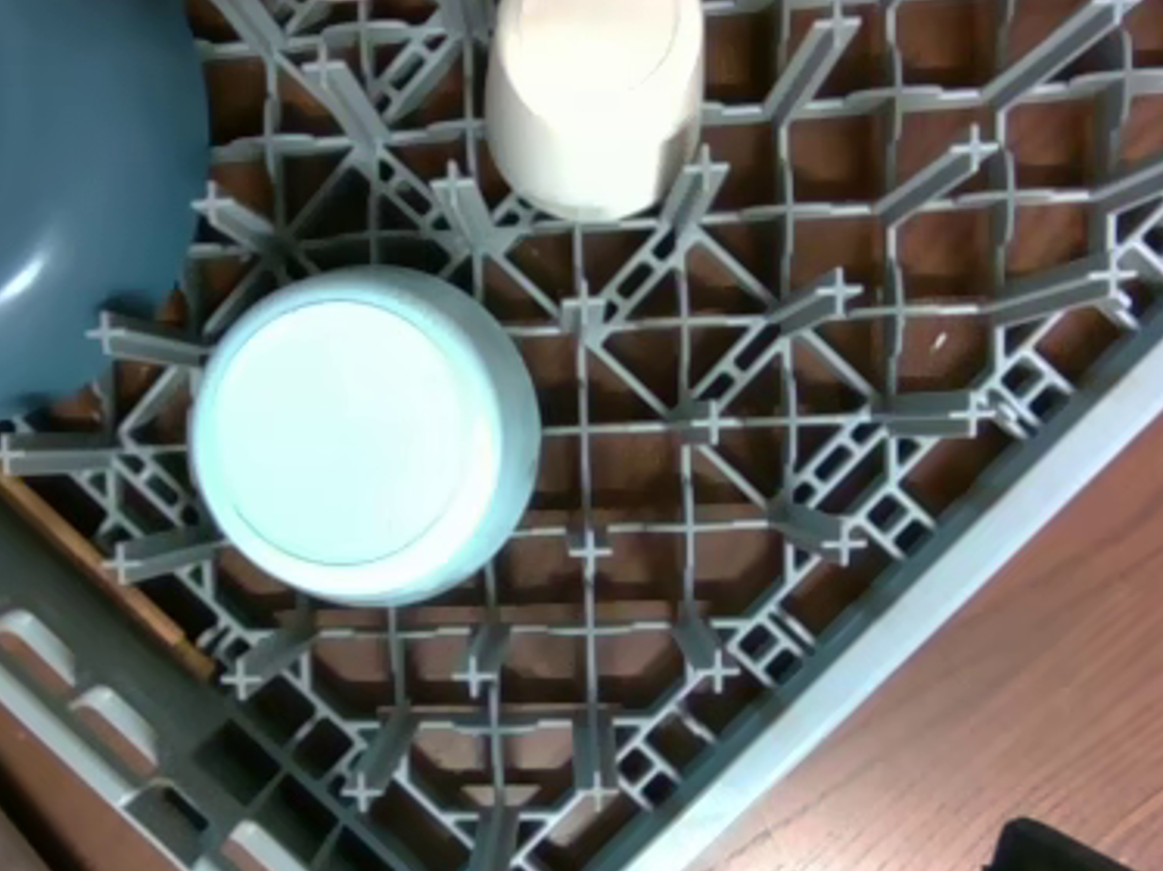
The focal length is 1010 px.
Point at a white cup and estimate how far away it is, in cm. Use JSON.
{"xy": [592, 73], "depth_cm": 28.1}
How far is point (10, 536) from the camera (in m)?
0.388
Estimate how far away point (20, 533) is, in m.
0.393
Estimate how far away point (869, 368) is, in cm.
37.2
